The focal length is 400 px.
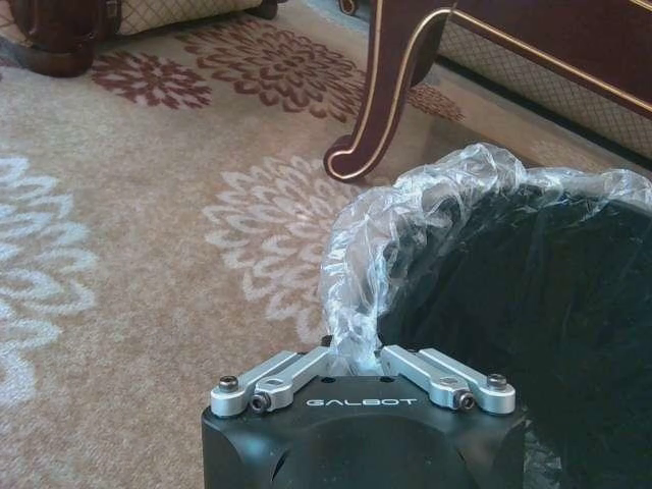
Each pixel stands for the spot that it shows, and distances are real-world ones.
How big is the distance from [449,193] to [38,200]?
47.5 cm

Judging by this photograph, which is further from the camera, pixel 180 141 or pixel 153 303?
pixel 180 141

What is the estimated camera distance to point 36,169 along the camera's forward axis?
0.50m

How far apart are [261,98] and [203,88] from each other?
0.12 meters

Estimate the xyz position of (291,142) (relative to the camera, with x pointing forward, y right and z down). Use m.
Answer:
(0.776, -0.069, -0.209)

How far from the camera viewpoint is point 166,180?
0.57 metres

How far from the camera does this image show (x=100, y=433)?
0.33 metres

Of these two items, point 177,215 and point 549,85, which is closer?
point 177,215

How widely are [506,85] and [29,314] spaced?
1.71 m

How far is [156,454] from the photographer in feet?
1.08

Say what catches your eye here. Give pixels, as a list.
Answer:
- plastic bag (356,274)
- bin (530,305)

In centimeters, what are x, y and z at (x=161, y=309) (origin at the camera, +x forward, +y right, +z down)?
(42.3, -17.5, 6.2)

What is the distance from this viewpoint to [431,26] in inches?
22.08

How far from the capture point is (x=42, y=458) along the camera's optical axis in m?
0.30

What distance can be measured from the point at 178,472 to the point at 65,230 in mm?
294

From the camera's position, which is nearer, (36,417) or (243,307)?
(36,417)

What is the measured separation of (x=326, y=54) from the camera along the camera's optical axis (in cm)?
123.8

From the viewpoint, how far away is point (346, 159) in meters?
0.71
